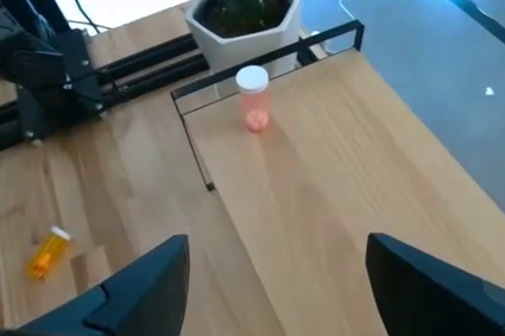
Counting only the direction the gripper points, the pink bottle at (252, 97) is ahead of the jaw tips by 23.3 centimeters.
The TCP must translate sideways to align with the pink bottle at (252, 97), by 0.7 centimeters left.
